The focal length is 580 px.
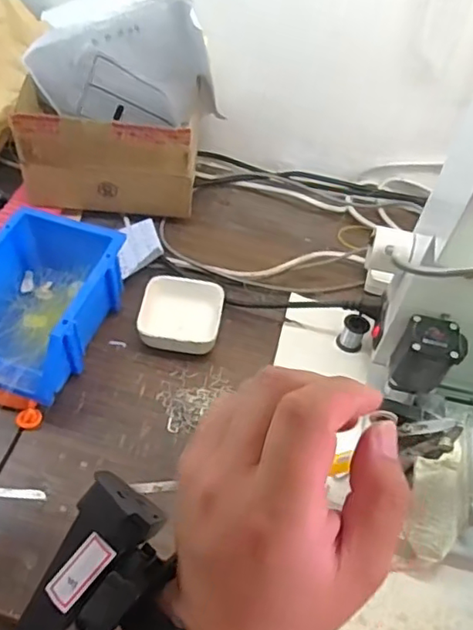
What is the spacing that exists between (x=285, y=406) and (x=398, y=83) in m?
0.572

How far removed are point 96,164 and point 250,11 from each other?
239mm

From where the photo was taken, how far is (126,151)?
645mm

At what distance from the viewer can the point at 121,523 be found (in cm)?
23.9

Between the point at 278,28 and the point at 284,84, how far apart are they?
2.52 inches

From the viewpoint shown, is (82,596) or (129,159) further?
(129,159)

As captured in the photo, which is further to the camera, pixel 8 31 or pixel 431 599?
pixel 8 31

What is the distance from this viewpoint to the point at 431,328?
50.1 cm

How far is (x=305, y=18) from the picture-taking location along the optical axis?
2.184 feet

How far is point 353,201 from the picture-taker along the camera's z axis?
0.758 m

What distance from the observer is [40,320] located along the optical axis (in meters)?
0.598

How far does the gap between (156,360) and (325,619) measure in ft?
1.294

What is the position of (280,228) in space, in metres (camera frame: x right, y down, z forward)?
(0.053, -0.105, 0.738)

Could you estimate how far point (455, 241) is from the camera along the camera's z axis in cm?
40.6

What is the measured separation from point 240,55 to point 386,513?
0.625 meters

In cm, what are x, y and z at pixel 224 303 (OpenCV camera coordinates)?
(-1.4, -1.0, 61.3)

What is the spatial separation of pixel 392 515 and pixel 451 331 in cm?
30.5

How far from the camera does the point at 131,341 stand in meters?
0.600

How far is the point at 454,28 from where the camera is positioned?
61.2 centimetres

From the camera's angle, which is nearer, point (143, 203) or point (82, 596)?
point (82, 596)

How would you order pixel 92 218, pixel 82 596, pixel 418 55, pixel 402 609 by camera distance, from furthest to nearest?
pixel 92 218, pixel 418 55, pixel 402 609, pixel 82 596

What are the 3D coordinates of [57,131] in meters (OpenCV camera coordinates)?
(-0.189, -0.190, 0.618)

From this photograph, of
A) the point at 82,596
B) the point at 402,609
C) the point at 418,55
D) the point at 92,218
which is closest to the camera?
the point at 82,596
